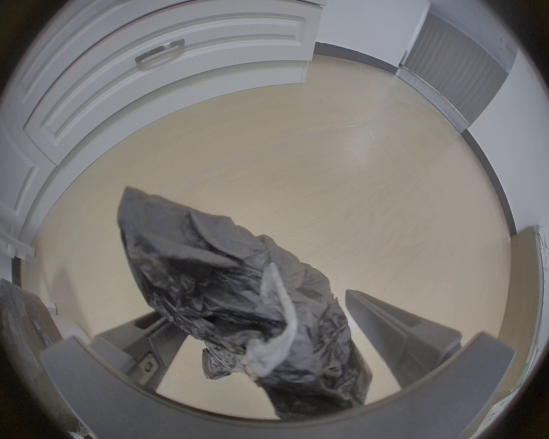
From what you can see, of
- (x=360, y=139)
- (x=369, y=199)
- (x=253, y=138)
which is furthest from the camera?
(x=360, y=139)

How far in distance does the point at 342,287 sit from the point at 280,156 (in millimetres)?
231

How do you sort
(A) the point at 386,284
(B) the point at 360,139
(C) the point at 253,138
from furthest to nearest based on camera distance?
1. (B) the point at 360,139
2. (C) the point at 253,138
3. (A) the point at 386,284

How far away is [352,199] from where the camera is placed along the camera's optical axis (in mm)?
232

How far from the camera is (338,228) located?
0.693ft

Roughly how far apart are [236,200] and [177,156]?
0.161 m

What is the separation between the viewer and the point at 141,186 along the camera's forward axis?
0.212 m

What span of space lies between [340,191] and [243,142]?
0.650ft

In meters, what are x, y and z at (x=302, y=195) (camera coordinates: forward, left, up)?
(0.226, -0.043, 0.038)

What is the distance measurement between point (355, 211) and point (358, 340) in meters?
0.196

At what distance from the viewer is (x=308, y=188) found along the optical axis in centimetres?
23.2

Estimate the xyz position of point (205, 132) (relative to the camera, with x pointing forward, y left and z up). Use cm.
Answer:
(26.5, 14.5, 18.3)

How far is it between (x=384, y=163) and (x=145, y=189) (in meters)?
0.490

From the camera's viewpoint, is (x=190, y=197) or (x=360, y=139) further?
(x=360, y=139)

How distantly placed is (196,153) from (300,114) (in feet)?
0.829

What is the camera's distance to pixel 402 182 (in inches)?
10.40

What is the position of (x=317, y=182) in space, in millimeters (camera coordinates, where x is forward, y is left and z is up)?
(238, -71, 63)

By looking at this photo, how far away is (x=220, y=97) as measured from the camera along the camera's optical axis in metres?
0.321

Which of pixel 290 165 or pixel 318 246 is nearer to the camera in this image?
pixel 318 246

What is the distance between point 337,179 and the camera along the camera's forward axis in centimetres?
24.4

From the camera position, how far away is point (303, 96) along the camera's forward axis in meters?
0.350

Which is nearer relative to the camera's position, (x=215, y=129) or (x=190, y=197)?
(x=190, y=197)

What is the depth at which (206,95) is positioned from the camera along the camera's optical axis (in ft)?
0.977
